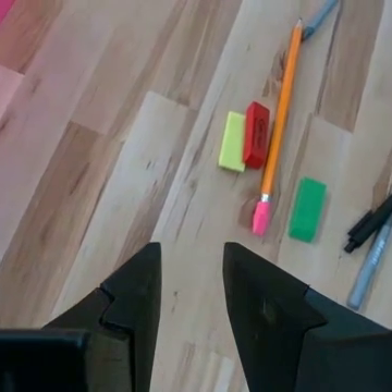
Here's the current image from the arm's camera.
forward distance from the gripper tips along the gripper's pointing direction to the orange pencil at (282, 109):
20 cm
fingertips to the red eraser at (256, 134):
Right by 6 cm, up by 1 cm and forward by 18 cm
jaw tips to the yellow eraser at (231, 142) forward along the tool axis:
18 cm
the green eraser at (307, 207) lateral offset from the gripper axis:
Right by 10 cm
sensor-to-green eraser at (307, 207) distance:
28 cm
